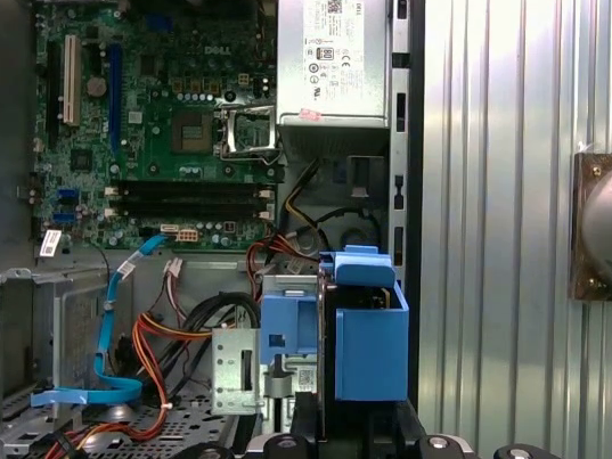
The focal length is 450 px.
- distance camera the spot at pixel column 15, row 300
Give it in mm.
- 442 mm
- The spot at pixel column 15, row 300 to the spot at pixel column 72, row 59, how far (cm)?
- 23.9 cm
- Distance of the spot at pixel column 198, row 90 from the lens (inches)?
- 17.9 in
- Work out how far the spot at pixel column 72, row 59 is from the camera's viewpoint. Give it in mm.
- 447 mm
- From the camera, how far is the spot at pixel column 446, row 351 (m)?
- 0.474 m
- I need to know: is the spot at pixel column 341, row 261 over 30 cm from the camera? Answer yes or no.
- no
